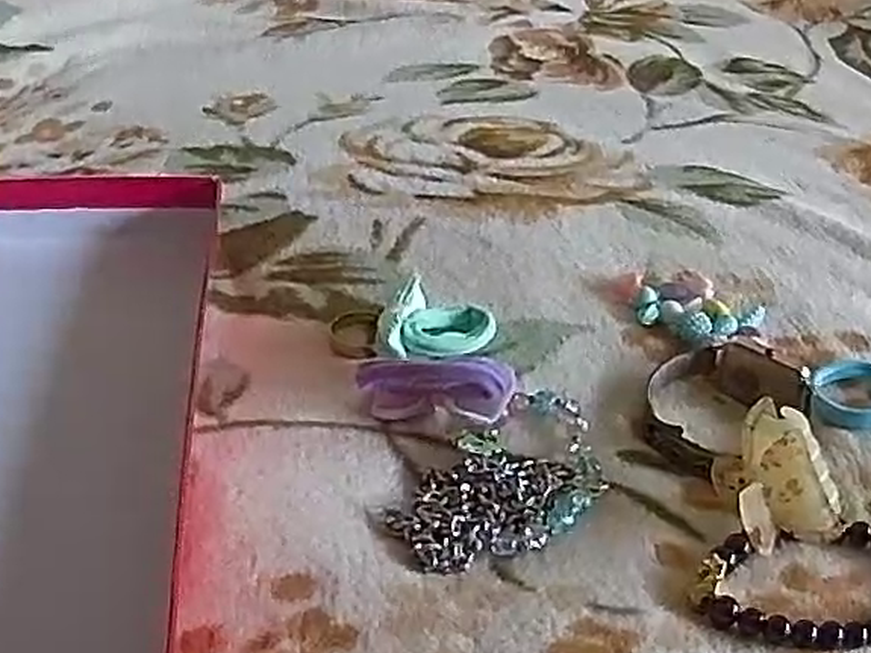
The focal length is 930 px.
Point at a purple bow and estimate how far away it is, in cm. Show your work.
Position in the image: (397, 388)
Edges: (361, 391), (515, 391)
Span in pixels = 515 − 361 = 154 px
Real span ≈ 5.1 cm
Depth = focal length × real span ÷ span in pixels = 930 × 5.1 ÷ 154 = 30.8 cm
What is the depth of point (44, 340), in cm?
33.3
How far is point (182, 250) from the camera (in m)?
0.377
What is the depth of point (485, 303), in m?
0.353
